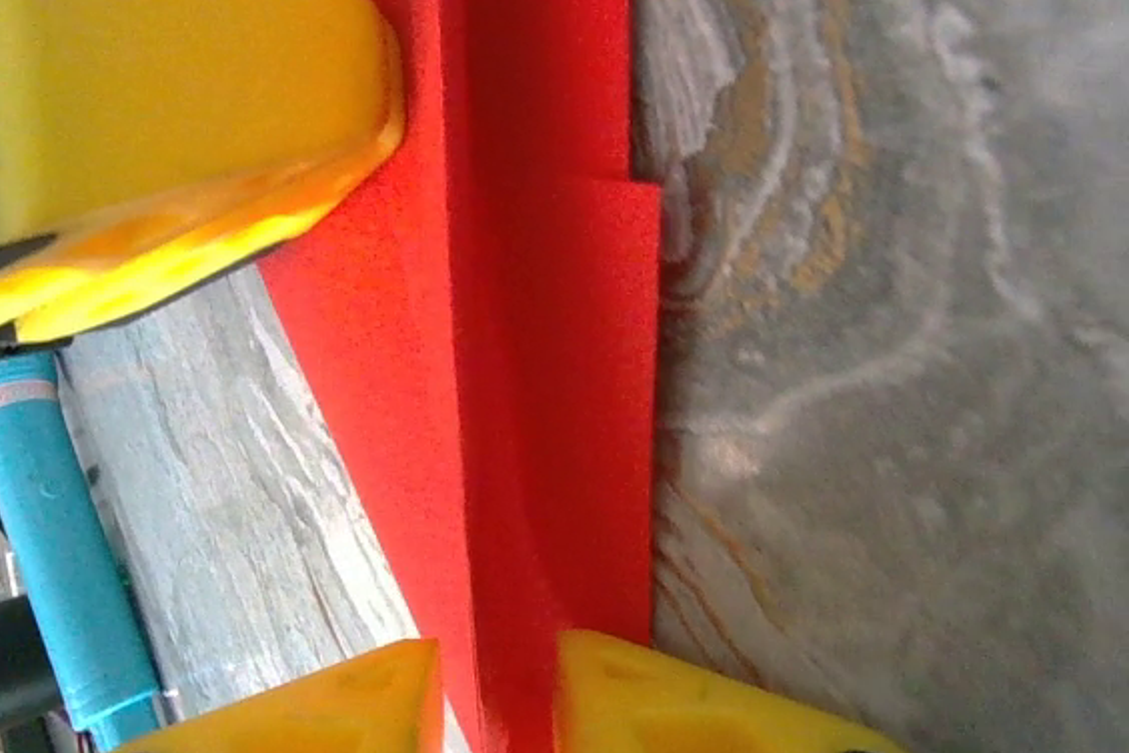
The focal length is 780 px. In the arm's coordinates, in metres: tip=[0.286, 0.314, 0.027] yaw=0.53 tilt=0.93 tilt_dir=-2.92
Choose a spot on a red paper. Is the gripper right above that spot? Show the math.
Red paper: pixel (469, 309)
Going straight down, the gripper lands at: (526, 659)
Offset right in the image: about -0.005 m
Offset up in the image: about 0.042 m
Image right, in the arm's axes = (cos(yaw), sin(yaw)) = (cos(0.53), sin(0.53)) = (0.863, 0.506)
Image up, in the arm's axes = (-sin(yaw), cos(yaw)) = (-0.506, 0.863)
Move = offset right * image right + offset up * image up = -0.005 * (0.863, 0.506) + 0.042 * (-0.506, 0.863) = (-0.026, 0.034) m
Goal = tip + move = (0.286, 0.314) + (-0.026, 0.034) = (0.260, 0.348) m
Length of the move = sqrt((-0.026)^2 + 0.034^2) = 0.043 m
Lined up (within 0.02 m)? 0.043 >= 0.02, so no
